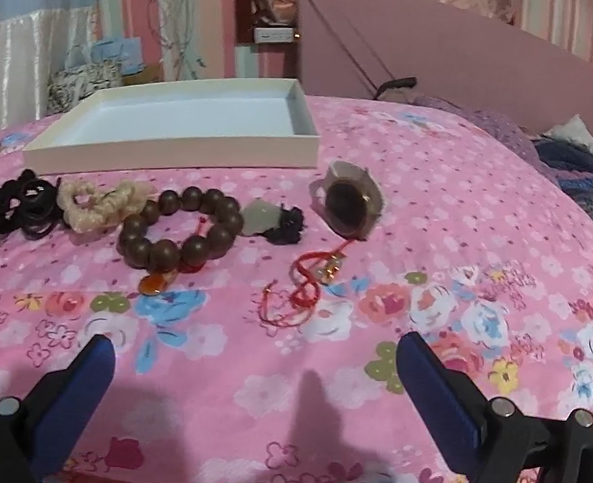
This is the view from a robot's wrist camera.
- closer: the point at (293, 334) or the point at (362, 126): the point at (293, 334)
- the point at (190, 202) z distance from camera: 275 millimeters
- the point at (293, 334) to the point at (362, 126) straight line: 330 millimeters
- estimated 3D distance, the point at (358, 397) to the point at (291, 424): 37 millimeters
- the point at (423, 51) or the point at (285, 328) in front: the point at (285, 328)
